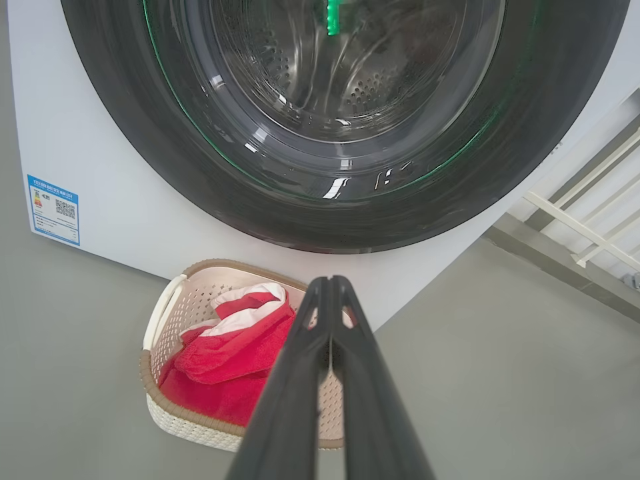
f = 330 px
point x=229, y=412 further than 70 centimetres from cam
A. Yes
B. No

B

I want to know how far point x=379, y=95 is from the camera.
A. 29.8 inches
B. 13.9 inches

B

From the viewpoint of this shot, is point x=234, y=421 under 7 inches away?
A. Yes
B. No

B

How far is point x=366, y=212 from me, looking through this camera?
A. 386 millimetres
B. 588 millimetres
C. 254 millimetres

A

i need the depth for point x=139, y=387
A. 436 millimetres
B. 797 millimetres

A

